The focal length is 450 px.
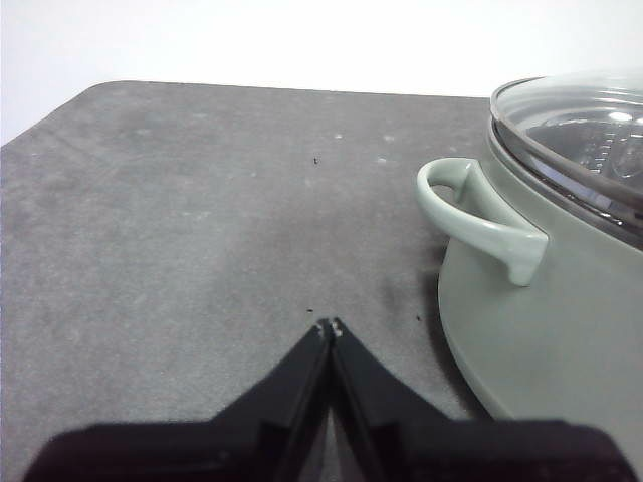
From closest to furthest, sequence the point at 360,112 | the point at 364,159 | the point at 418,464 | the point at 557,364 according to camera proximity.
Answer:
the point at 418,464 → the point at 557,364 → the point at 364,159 → the point at 360,112

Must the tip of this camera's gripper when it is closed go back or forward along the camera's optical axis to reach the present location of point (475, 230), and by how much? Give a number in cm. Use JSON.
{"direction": "forward", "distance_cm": 4.8}

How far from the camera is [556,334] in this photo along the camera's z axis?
0.18 m

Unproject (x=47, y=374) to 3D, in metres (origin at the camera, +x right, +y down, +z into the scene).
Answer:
(-0.155, 0.073, 0.252)

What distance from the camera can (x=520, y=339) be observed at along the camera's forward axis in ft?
0.64

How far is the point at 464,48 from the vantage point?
2.345 ft

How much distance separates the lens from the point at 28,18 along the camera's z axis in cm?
67.2

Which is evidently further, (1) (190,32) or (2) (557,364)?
(1) (190,32)

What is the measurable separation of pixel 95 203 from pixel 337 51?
45.8 centimetres

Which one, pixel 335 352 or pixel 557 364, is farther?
pixel 557 364

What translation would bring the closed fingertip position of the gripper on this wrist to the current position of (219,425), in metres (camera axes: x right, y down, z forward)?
(-0.014, -0.004, -0.075)

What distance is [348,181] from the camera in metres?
0.47

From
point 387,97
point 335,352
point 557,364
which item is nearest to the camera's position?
point 335,352

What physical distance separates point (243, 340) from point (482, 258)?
0.496 ft

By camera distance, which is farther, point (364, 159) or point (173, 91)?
point (173, 91)

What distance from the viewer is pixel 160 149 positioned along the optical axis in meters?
0.51

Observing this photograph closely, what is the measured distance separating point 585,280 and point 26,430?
0.852 feet

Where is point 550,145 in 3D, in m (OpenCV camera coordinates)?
(0.128, -0.056, 0.265)

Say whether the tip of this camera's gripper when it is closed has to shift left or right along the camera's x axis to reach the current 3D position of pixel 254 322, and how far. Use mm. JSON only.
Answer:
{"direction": "left", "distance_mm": 48}

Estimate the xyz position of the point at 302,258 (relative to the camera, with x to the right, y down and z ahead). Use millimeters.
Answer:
(-20, 13, 353)

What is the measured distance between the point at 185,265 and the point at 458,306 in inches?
7.87

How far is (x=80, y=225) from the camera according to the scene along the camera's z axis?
0.37 metres

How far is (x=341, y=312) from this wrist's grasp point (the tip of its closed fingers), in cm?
17.4

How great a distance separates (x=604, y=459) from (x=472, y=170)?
0.18 metres

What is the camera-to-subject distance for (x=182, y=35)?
690mm

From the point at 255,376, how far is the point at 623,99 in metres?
0.28

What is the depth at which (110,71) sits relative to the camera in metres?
0.71
